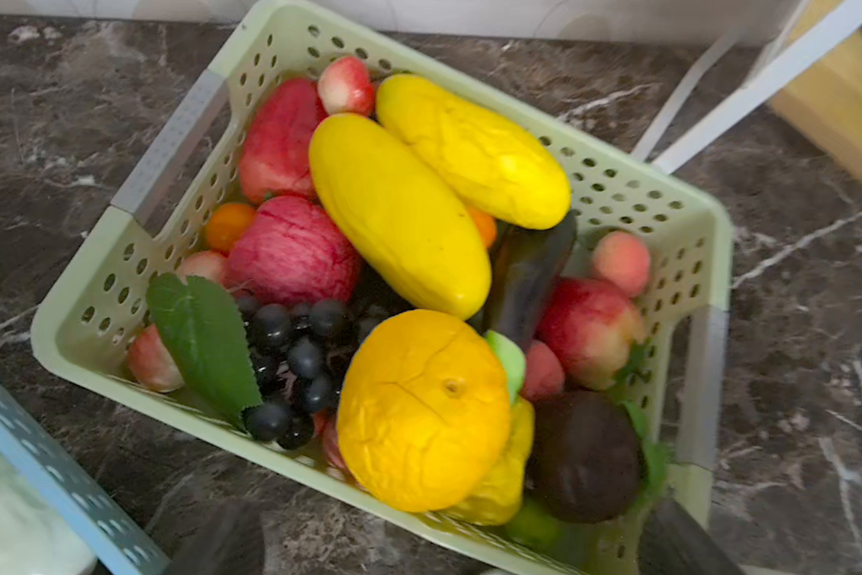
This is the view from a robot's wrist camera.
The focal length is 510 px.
how far do I still have to push forward to be even with the pepper at pixel (492, 501)
(in mm)
Answer: about 97 mm
Should the end effector go left or right so it's aligned with the pepper at pixel (492, 501)?
Answer: right
